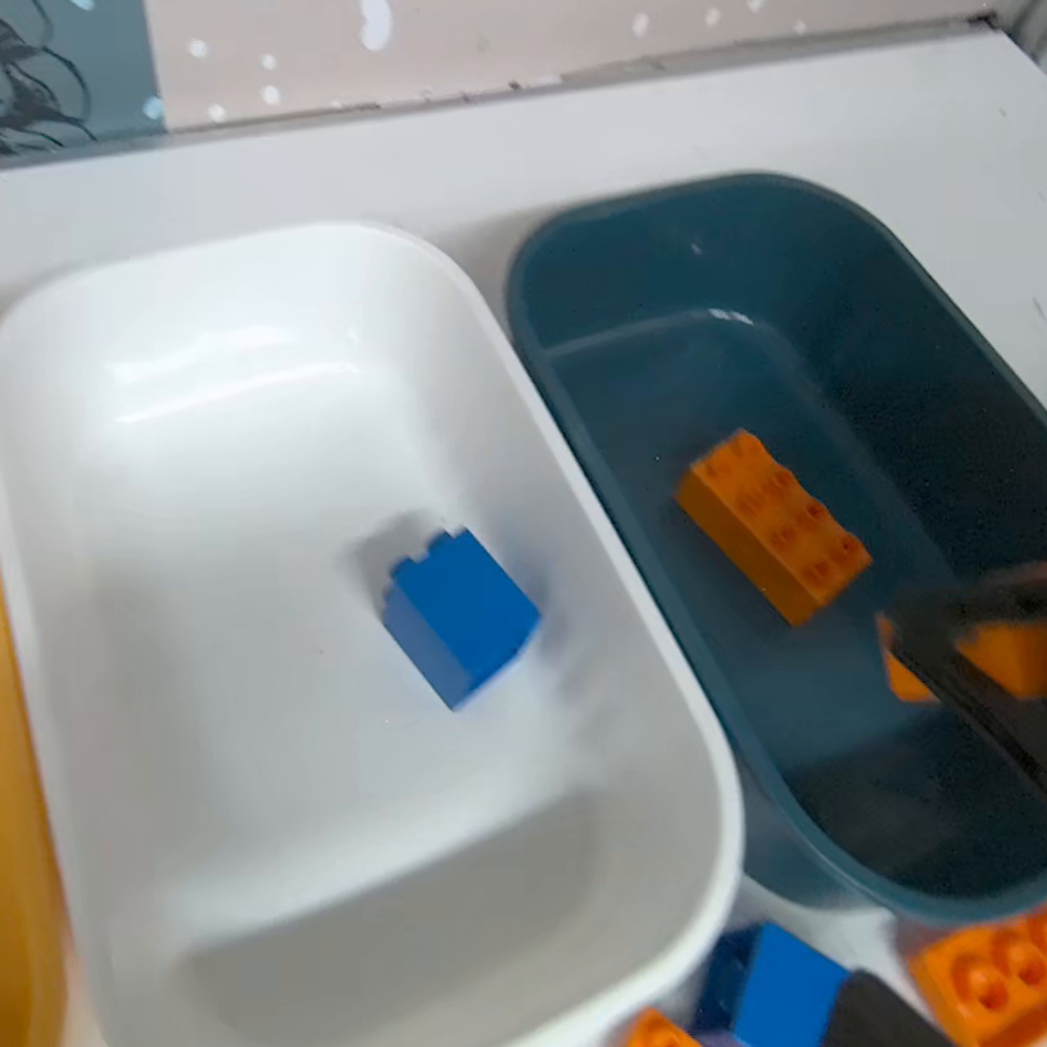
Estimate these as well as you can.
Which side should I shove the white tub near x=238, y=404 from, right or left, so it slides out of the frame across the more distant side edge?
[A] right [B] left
B
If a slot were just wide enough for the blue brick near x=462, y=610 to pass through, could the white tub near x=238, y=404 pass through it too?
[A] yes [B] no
B
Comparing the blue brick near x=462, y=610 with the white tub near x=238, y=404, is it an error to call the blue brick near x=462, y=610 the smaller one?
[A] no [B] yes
A
